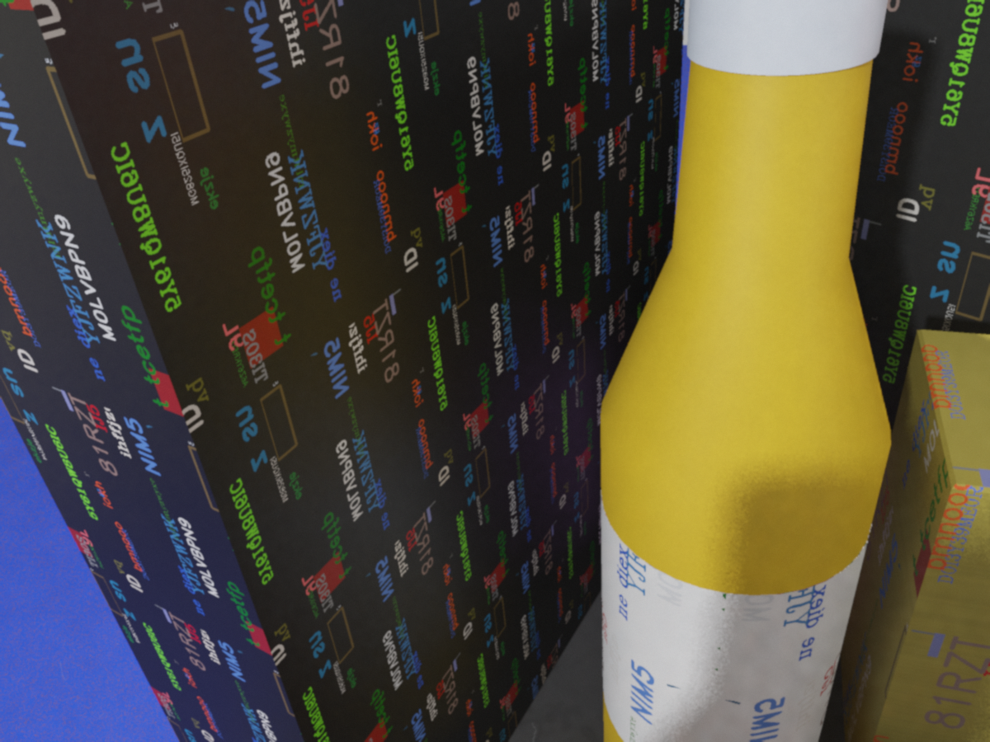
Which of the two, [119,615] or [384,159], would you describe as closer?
[384,159]

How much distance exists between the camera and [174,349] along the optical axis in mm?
116

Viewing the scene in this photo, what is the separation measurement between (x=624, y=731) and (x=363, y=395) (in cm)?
12.7

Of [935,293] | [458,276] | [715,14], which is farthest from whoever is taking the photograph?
[935,293]

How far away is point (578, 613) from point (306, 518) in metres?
0.174

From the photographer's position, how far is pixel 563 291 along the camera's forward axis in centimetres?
22.2

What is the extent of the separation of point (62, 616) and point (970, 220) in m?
1.683

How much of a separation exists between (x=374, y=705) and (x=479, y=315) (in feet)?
0.301

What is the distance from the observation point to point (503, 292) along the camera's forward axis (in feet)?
0.635

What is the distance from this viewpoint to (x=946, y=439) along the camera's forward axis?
0.583 feet

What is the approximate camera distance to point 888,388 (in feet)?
0.899

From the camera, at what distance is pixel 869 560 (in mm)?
249

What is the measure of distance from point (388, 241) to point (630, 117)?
11.1cm

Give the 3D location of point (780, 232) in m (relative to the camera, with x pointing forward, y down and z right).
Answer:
(0.138, -0.023, 0.048)

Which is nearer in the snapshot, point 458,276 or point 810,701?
point 458,276

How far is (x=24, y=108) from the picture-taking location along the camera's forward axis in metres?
0.100

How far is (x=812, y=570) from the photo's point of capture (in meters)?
0.165

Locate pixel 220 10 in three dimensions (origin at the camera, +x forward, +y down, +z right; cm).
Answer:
(10.9, -4.8, -3.6)

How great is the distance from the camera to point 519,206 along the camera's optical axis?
0.624 ft

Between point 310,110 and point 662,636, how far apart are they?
0.436ft

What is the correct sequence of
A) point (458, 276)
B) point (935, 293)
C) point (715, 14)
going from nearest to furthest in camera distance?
point (715, 14) → point (458, 276) → point (935, 293)

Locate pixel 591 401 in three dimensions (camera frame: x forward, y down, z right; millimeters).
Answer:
(259, 9, 30)
